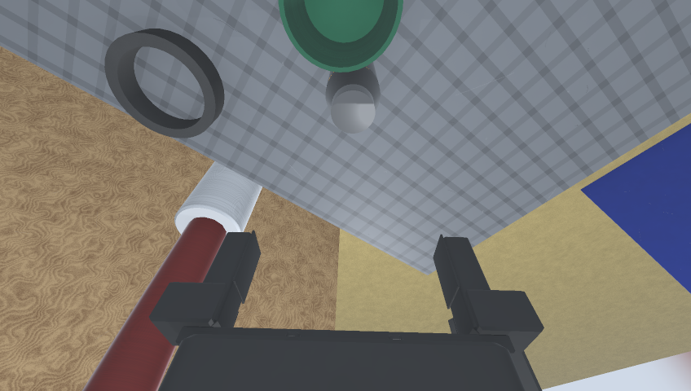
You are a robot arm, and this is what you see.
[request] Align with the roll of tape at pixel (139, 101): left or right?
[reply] left
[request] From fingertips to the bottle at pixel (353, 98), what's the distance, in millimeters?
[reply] 96
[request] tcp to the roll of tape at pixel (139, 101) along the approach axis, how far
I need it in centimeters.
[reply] 17.6
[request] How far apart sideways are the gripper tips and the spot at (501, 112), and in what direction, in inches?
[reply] right 6.3
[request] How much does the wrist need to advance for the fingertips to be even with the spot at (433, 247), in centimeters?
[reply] 19.2
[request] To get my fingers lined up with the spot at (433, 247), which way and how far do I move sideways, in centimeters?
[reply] right 13.1
